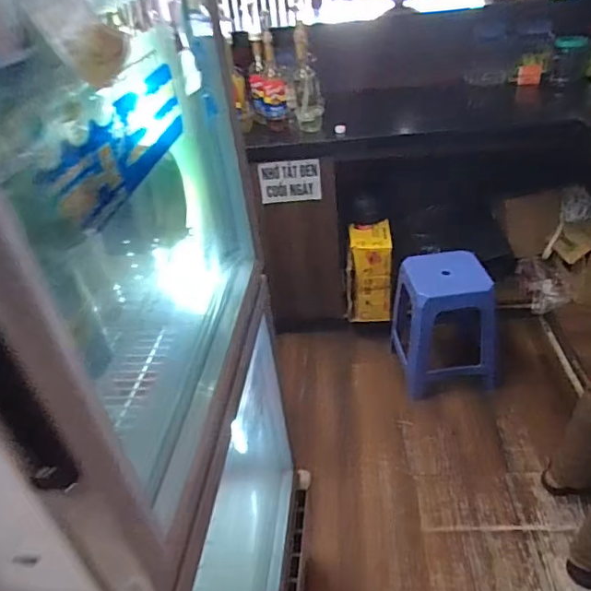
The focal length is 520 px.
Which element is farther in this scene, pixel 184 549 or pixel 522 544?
pixel 522 544

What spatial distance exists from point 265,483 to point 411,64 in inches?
66.91

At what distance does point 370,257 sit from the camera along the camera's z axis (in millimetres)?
1884

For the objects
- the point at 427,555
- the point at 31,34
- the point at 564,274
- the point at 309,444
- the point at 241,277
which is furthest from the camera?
the point at 564,274

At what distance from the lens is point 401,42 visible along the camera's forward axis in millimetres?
2018

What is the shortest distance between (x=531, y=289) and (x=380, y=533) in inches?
46.07

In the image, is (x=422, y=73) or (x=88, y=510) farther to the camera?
(x=422, y=73)

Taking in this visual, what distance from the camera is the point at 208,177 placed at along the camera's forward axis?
80.1cm

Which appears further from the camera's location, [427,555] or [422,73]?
[422,73]

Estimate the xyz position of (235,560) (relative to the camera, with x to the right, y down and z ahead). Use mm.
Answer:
(-118, 519, 1019)

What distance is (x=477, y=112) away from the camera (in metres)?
2.134

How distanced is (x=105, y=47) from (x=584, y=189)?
212.4 centimetres

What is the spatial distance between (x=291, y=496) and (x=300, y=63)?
1.368 metres

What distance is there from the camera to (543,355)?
6.448 feet

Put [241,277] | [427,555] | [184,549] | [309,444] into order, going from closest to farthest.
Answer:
[184,549], [241,277], [427,555], [309,444]

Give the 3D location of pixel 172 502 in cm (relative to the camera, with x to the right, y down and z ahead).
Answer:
(-12.0, 20.2, 50.7)

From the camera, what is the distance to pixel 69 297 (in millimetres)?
499

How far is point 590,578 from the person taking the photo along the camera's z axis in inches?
50.86

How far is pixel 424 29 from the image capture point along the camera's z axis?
197.1cm

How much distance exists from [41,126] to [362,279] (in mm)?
1647

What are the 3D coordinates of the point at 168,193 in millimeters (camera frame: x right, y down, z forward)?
(-189, -152, 775)

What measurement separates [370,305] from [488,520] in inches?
32.06

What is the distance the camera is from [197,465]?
0.567 metres
